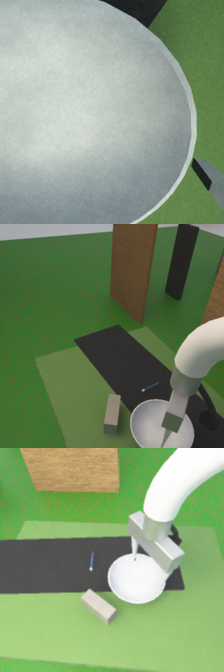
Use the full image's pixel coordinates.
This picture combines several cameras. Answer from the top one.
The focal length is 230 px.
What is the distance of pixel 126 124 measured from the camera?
0.184 metres

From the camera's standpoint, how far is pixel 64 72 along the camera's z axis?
0.164 m

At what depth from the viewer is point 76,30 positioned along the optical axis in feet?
0.452

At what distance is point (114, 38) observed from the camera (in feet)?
0.448

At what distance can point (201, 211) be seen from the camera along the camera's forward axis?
0.843 feet

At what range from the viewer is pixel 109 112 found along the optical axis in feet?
0.602

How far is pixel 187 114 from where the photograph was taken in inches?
5.55

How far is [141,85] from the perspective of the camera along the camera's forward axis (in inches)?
6.29
